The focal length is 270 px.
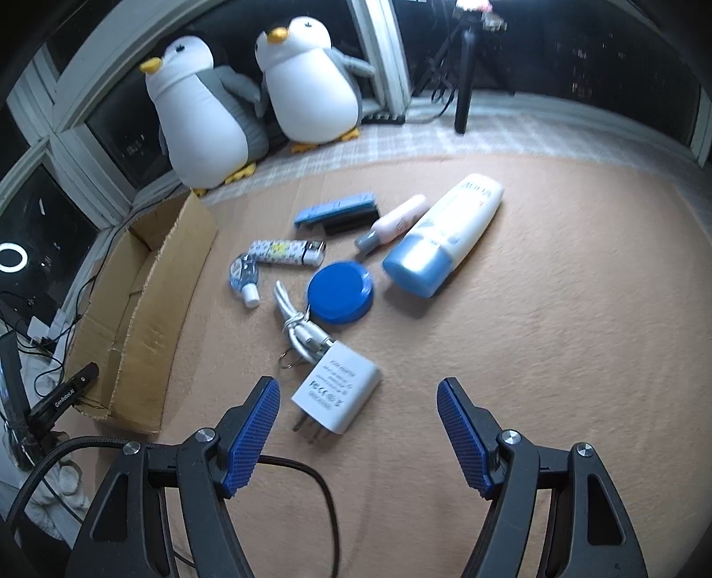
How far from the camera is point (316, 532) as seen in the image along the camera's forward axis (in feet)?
0.43

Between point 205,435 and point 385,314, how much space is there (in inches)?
5.76

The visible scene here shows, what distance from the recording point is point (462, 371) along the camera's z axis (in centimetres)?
16.3

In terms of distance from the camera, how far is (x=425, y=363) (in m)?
0.17

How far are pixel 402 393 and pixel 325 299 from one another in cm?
8.4

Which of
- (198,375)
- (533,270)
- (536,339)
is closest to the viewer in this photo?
(536,339)

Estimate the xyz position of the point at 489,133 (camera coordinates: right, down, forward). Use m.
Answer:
(0.182, -0.242, 0.289)

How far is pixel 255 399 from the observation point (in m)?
0.09

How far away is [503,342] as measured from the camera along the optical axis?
0.16 m

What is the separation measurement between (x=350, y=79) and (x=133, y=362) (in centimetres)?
41.1

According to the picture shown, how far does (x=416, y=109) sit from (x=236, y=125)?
28.0 centimetres

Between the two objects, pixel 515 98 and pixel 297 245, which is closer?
pixel 297 245

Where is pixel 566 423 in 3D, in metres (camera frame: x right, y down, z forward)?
(0.133, 0.073, 0.126)

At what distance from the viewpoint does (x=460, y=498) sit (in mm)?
125

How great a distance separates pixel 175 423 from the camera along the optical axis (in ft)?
0.62

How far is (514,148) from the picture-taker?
0.863ft

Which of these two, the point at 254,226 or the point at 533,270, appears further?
the point at 254,226

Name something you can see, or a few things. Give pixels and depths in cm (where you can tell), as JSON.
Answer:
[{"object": "white USB charger plug", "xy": [338, 391], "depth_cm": 15.3}, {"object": "blue brush", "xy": [338, 211], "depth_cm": 23.6}, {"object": "white cable", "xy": [298, 325]}, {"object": "black cable", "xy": [318, 476]}, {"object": "tripod", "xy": [463, 71]}, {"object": "small sanitizer bottle", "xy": [244, 276], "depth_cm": 22.9}]
